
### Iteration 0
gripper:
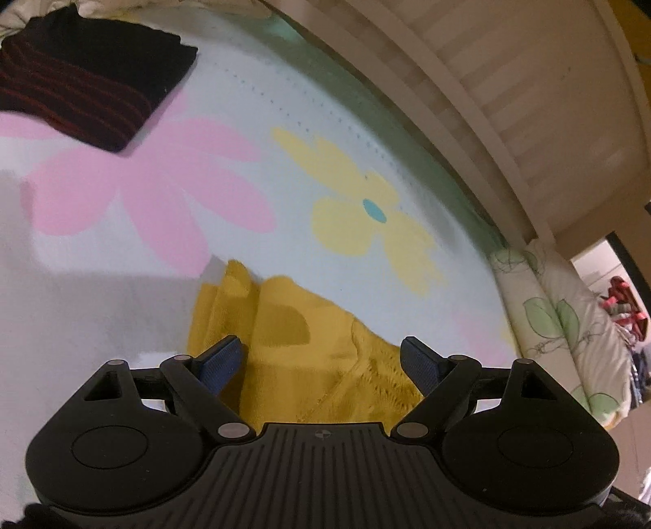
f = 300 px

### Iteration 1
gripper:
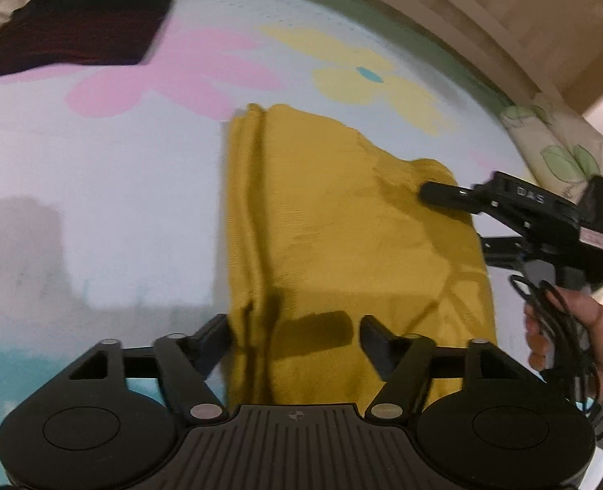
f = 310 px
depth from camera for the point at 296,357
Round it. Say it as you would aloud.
fifteen centimetres
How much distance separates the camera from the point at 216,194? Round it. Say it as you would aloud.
eighteen centimetres
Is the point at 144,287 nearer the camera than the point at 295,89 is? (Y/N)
Y
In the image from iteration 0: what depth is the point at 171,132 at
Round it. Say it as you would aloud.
twenty-two centimetres
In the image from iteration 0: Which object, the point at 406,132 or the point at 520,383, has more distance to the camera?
the point at 406,132
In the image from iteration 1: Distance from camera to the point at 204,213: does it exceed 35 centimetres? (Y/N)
N
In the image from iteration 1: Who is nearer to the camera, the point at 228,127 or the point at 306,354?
the point at 306,354
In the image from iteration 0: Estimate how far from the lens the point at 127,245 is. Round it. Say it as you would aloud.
fifteen centimetres
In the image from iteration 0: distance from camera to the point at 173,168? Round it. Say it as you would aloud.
twenty centimetres
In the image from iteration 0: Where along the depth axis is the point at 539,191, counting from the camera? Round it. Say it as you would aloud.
ninety-six centimetres
